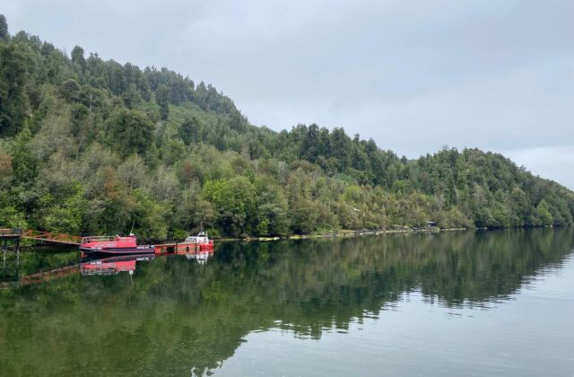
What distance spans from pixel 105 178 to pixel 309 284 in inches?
1907

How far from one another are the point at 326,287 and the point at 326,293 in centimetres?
323

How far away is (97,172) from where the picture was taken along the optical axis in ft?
259

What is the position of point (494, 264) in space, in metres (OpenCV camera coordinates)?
(29.93, 10.93, 65.94)

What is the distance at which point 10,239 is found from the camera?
203 ft

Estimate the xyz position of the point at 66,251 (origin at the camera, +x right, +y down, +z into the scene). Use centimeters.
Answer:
(-3295, 946, 6844)

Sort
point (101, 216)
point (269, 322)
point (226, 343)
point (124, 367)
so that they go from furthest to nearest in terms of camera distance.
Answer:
point (101, 216) → point (269, 322) → point (226, 343) → point (124, 367)

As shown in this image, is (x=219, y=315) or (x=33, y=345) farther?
(x=219, y=315)

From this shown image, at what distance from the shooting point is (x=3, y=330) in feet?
87.2

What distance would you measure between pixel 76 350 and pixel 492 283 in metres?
42.2

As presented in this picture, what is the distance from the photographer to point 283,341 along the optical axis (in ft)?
87.1

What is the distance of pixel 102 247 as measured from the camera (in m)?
64.6

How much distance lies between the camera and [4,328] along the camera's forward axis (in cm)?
2698

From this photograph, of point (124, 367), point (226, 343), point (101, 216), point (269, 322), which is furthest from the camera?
point (101, 216)

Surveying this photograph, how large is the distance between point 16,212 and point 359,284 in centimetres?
4964

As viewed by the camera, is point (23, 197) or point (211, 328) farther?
point (23, 197)

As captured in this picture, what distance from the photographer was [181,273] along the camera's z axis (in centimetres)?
5225

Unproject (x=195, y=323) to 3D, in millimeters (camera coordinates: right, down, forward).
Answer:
(-5939, 8720, 29547)

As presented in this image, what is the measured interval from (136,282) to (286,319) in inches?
778

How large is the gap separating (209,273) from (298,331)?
2583cm

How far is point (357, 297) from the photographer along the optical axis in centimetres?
3984

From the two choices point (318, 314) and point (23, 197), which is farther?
point (23, 197)

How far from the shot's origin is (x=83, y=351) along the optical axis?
23.2 m
